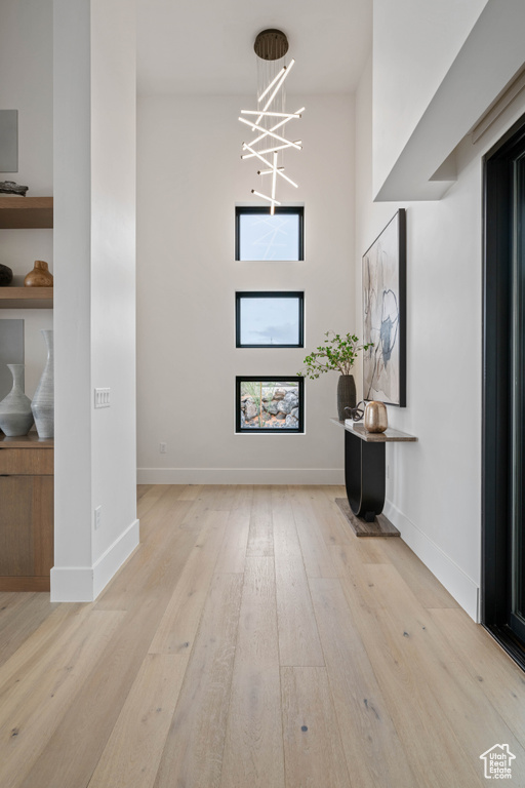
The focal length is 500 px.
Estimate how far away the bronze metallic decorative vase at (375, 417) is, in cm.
333.4
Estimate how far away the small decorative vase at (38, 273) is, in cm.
261.3
